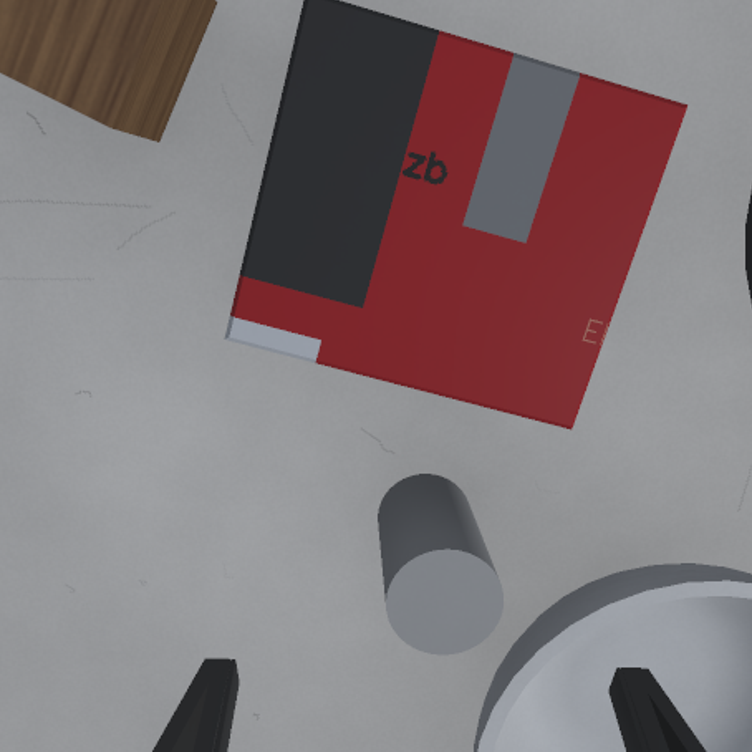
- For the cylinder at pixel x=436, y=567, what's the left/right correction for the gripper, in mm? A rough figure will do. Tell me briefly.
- Estimate: 2 mm right.
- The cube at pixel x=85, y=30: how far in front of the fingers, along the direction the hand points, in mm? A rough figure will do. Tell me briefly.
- Approx. 43 mm.
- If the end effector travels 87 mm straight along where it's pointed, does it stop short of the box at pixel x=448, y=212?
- No
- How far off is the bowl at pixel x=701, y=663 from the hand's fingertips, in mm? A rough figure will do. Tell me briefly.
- Approximately 78 mm.
